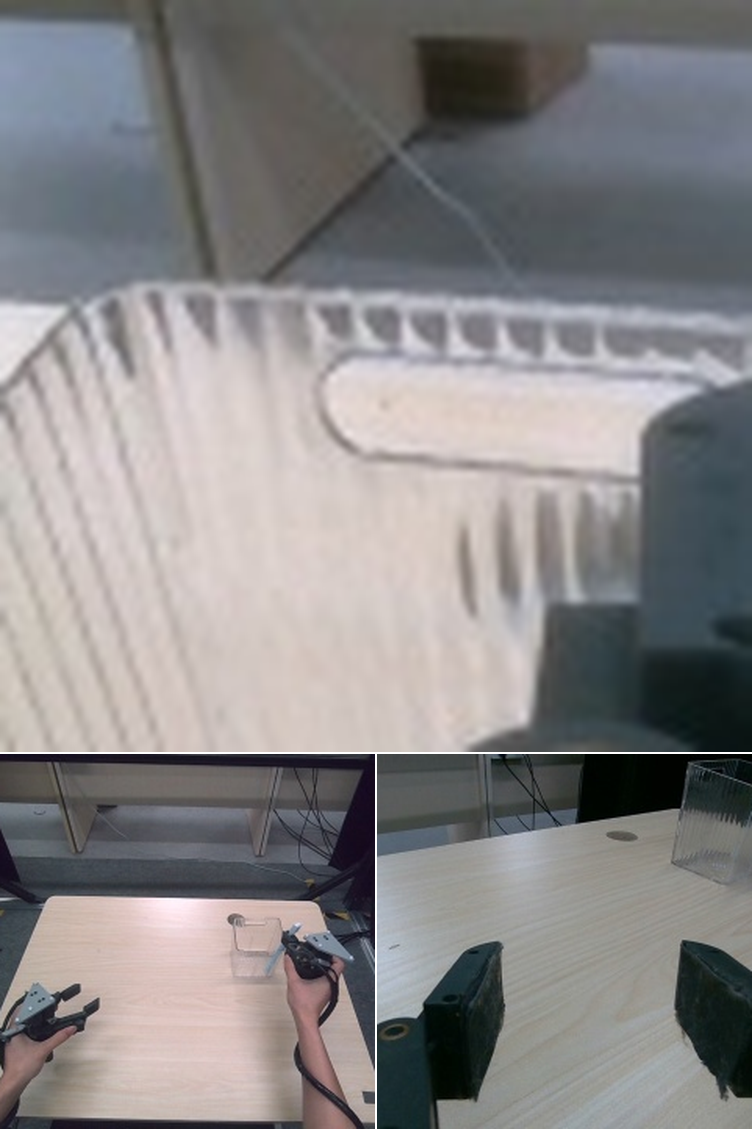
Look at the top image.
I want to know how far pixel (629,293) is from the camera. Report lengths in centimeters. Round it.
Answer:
Around 181 centimeters
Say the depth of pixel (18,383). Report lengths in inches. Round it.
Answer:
Around 8 inches
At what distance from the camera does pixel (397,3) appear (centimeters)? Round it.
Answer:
Around 164 centimeters
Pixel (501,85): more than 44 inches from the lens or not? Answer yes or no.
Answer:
Yes
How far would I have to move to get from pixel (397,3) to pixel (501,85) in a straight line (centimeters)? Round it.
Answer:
Around 60 centimeters
